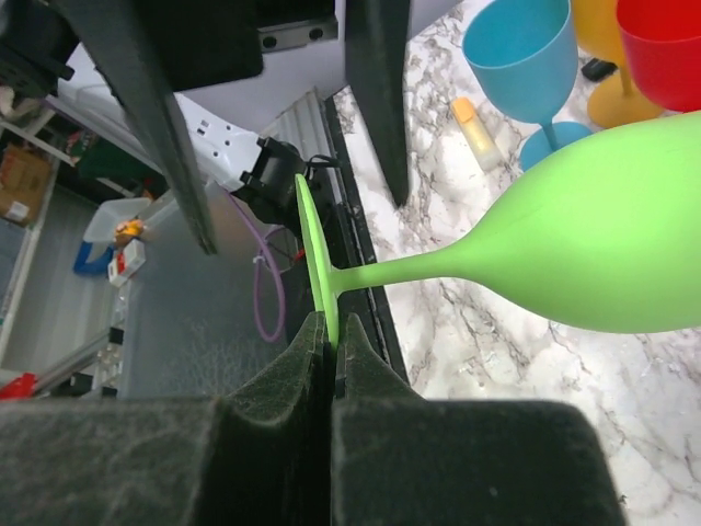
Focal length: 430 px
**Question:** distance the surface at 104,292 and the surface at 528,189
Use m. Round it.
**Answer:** About 2.88 m

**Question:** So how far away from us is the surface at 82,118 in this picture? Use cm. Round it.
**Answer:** About 65 cm

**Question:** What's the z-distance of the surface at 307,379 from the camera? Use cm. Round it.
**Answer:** About 9 cm

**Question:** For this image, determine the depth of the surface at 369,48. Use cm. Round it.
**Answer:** About 14 cm

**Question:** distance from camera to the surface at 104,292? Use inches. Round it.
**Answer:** About 101 in

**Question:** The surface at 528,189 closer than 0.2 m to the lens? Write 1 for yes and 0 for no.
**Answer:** 1

